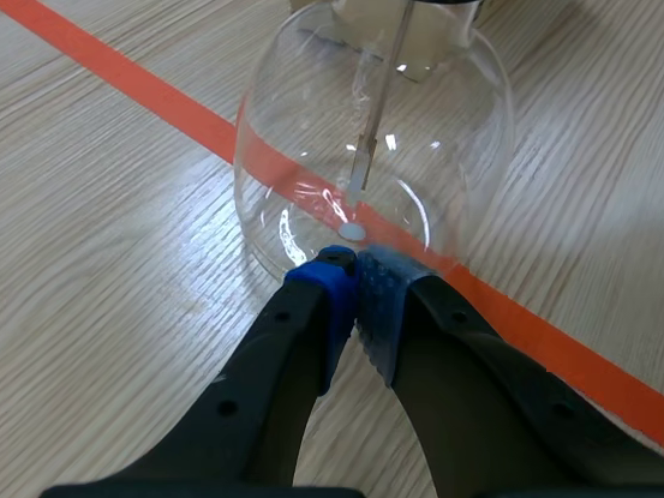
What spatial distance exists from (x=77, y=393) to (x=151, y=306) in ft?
0.126

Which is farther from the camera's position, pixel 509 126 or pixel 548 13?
pixel 548 13

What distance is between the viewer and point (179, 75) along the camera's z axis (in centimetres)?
24.6

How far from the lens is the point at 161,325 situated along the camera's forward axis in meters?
0.175

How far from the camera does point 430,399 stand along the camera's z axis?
96mm

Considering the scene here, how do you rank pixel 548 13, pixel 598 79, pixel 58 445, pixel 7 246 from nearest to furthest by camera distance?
pixel 58 445, pixel 7 246, pixel 598 79, pixel 548 13

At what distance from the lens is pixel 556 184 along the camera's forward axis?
236 millimetres

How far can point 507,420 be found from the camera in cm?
7.1

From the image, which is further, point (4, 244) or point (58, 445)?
point (4, 244)

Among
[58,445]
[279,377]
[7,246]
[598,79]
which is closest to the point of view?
[279,377]

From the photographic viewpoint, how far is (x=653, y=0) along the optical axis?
34.1cm

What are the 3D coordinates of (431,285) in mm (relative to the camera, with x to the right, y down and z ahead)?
(22, 8, 103)

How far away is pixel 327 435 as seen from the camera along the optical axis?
0.162 metres

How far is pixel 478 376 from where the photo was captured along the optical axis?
0.078 m

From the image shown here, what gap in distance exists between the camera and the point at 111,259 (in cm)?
18.6

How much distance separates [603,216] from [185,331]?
7.80 inches

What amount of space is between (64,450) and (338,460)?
0.293ft

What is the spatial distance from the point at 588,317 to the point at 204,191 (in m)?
0.173

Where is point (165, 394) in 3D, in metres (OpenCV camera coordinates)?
(-0.058, 0.051, 0.163)

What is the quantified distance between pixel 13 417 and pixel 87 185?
9.8 centimetres

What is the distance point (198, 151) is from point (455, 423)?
0.579ft

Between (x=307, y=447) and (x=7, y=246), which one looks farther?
(x=7, y=246)

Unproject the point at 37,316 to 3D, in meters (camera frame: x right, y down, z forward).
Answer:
(-0.109, 0.025, 0.171)
